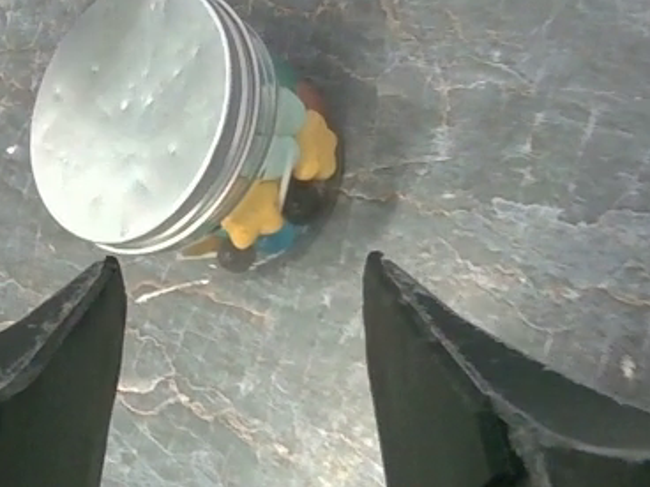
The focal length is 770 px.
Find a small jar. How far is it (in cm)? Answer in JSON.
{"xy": [184, 138], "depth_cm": 21.6}
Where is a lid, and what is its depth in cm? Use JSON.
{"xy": [136, 103], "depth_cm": 22.8}
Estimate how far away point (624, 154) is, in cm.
21.9
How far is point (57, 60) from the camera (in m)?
0.250
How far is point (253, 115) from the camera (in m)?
0.223
